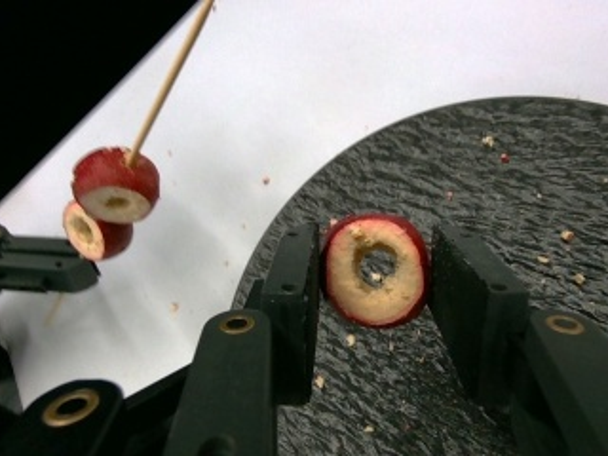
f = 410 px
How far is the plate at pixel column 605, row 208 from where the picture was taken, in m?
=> 0.14 metres
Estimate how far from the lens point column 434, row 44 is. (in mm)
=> 241 millimetres
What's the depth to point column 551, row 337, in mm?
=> 60 millimetres
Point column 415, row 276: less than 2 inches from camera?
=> Nope
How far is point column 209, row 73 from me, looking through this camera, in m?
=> 0.35 metres
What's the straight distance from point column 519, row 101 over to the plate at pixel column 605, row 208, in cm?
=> 6 centimetres
